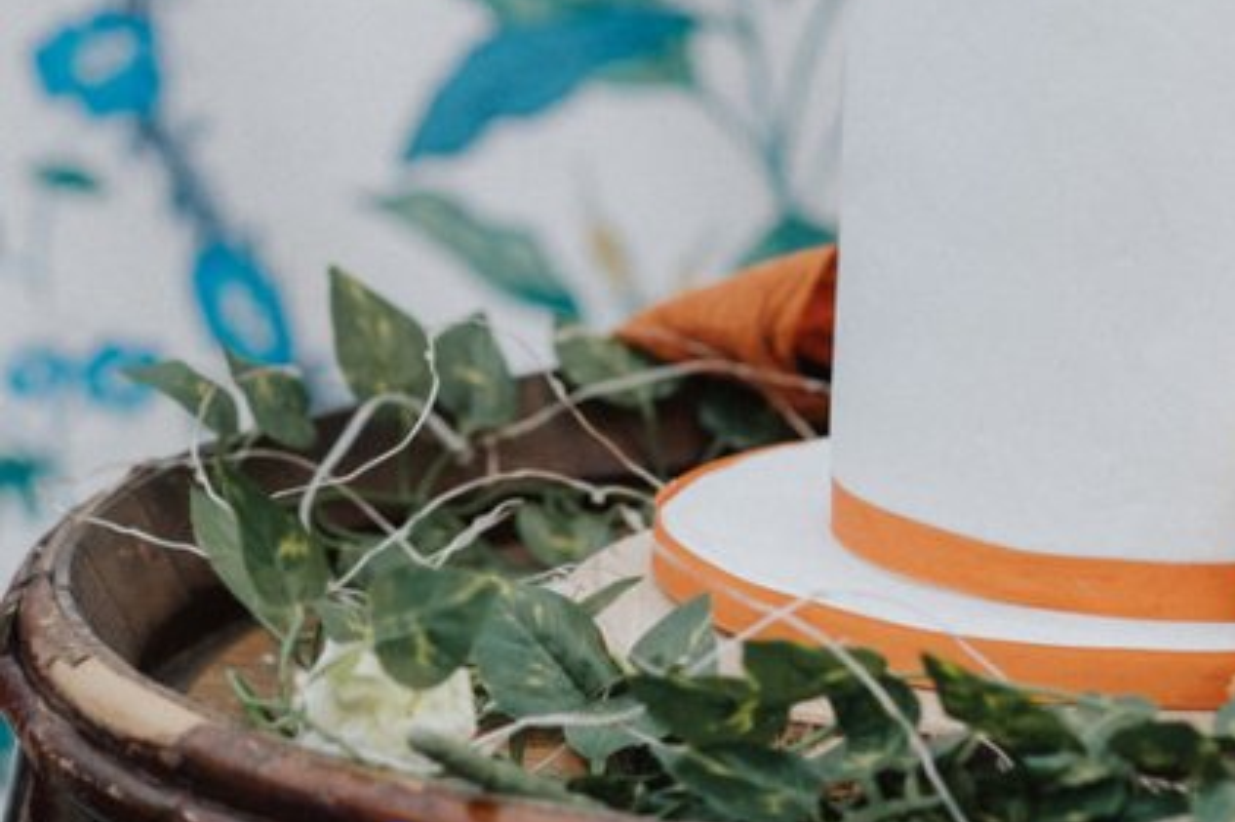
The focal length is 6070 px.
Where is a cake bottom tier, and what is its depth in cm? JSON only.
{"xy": [1157, 185], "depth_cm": 154.7}
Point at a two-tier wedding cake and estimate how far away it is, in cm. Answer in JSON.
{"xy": [1148, 45], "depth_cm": 154.1}
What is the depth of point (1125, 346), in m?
1.559
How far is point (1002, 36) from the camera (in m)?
1.555
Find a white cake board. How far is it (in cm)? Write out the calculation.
Position in the image: (896, 612)
Opposite edges: (657, 522), (1227, 683)
Size in pixels = √((1227 - 657)² + (683 - 522)²) = 592 px
Real size ≈ 15.4 cm
Depth = focal length × real size / size in pixels = 6070 × 15.4 / 592 = 157.9 cm
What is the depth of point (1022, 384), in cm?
157.0
